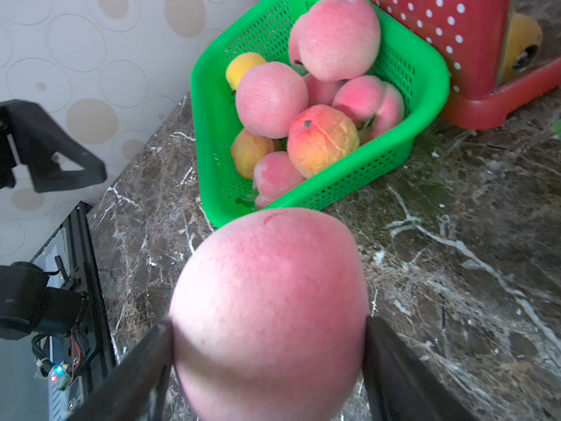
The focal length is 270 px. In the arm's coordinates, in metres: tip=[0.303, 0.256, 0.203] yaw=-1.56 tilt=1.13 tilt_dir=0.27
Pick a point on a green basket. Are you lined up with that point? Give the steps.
Green basket: pixel (411, 65)
Where the gripper would land if it went straight down: (271, 332)
Gap right in the picture ≈ 0.095 m
Gap up in the picture ≈ 0.218 m
Picture right, in the arm's axes = (cos(yaw), sin(yaw)) = (cos(-1.56), sin(-1.56)) = (0.011, -1.000)
Picture up, in the arm's axes = (-sin(yaw), cos(yaw)) = (1.000, 0.011)
Move = gap right × picture right + gap up × picture up = 0.095 × (0.011, -1.000) + 0.218 × (1.000, 0.011) = (0.219, -0.093) m
Target = tip + move = (0.303, 0.256) + (0.219, -0.093) = (0.522, 0.163) m
Distance to move = √(0.219² + (-0.093)²) = 0.238 m
Lined up (within 0.02 m)? 0.238 ≥ 0.02, so no
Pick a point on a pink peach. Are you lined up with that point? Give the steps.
Pink peach: pixel (272, 95)
Where the gripper would land if it went straight down: (271, 332)
Gap right in the picture ≈ -0.035 m
Gap up in the picture ≈ 0.211 m
Picture right, in the arm's axes = (cos(yaw), sin(yaw)) = (cos(-1.56), sin(-1.56)) = (0.011, -1.000)
Picture up, in the arm's axes = (-sin(yaw), cos(yaw)) = (1.000, 0.011)
Move = gap right × picture right + gap up × picture up = -0.035 × (0.011, -1.000) + 0.211 × (1.000, 0.011) = (0.211, 0.037) m
Target = tip + move = (0.303, 0.256) + (0.211, 0.037) = (0.514, 0.293) m
Distance to move = √(0.211² + 0.037²) = 0.214 m
Lined up (within 0.02 m)? 0.214 ≥ 0.02, so no
